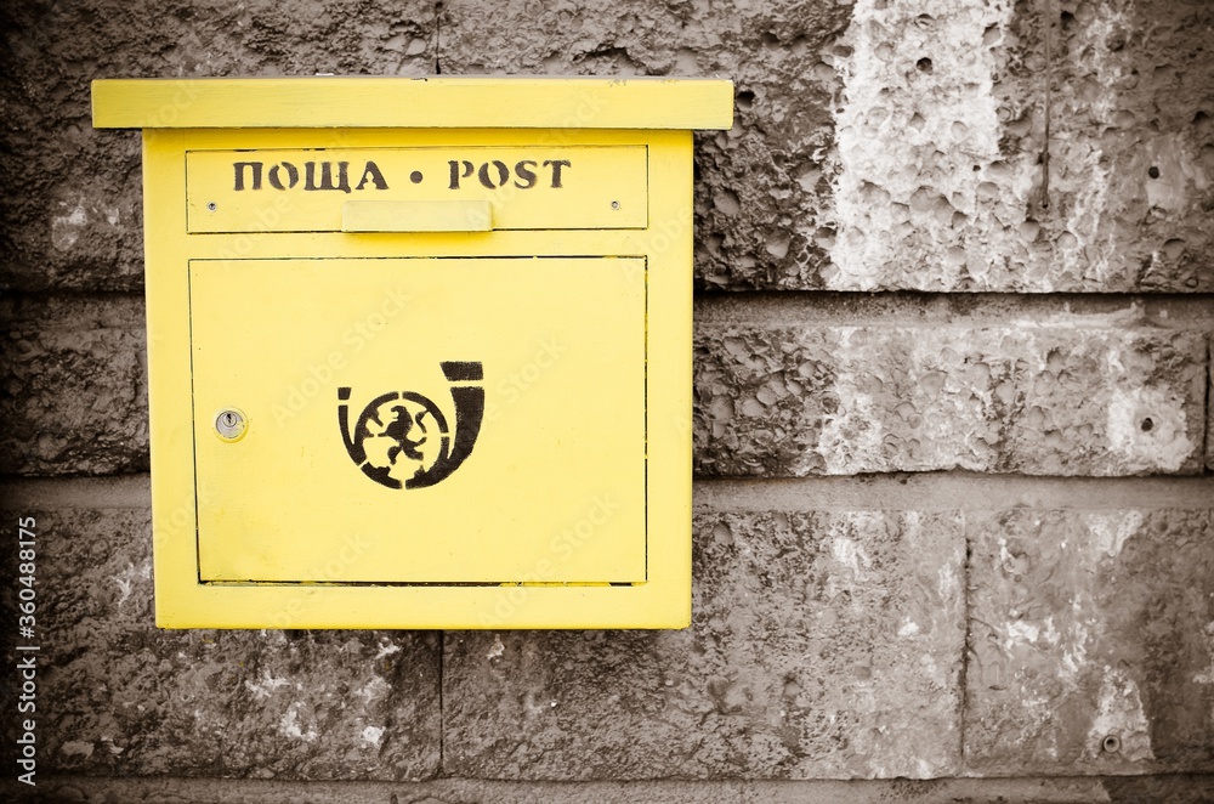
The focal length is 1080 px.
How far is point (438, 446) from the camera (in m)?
0.707
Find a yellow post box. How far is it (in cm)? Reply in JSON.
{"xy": [419, 350], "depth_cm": 70.4}
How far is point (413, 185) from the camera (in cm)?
70.2
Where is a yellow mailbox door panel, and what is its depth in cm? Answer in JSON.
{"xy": [419, 418], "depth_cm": 70.3}
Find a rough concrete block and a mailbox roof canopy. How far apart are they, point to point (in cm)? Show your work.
Rough concrete block: at (738, 668), depth ~ 87.9 cm
Mailbox roof canopy: at (408, 101), depth ~ 68.5 cm
Gap in the image plane ~ 47.0 cm
Depth gap = 87.9 - 68.5 = 19.4 cm
Straight-line distance = sqrt(gap in the image plane**2 + depth gap**2) = sqrt(47.0**2 + 19.4**2) = 50.8 cm
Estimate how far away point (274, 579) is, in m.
0.720
